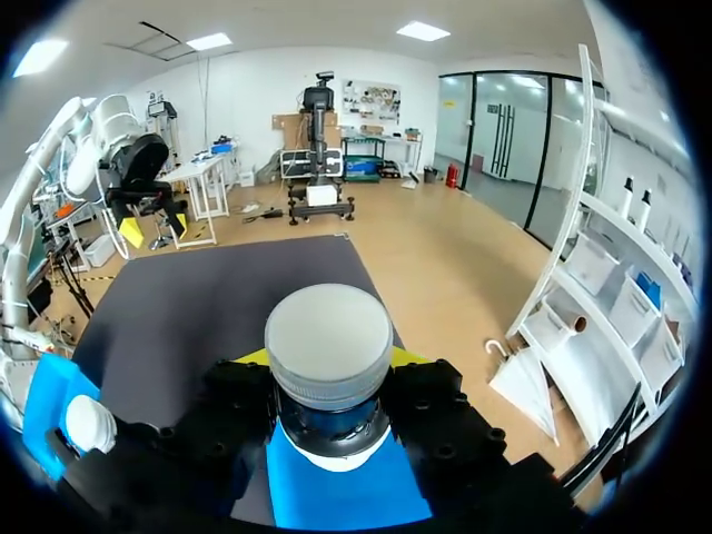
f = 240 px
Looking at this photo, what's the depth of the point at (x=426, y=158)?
436.1 cm
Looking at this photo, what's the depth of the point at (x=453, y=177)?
367.0 cm
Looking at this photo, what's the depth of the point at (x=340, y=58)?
293.2 cm
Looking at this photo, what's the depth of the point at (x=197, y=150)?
326.1 cm
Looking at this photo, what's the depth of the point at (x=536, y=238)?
236.7 cm
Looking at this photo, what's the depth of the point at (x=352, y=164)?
362.6 cm
